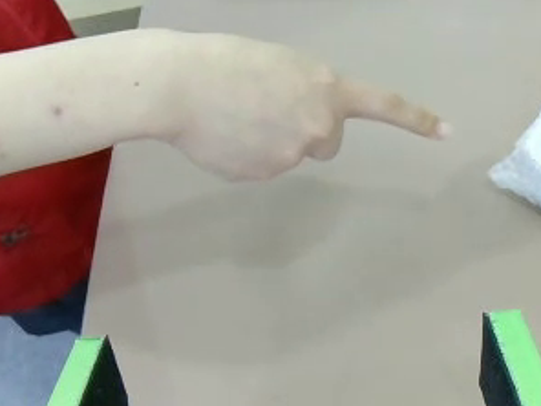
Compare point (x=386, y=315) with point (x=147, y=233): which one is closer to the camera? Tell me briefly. It looks like point (x=386, y=315) is nearer.
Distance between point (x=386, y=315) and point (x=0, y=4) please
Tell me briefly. 0.435 m or so.
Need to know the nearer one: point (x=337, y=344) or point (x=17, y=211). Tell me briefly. Point (x=337, y=344) is closer to the camera.
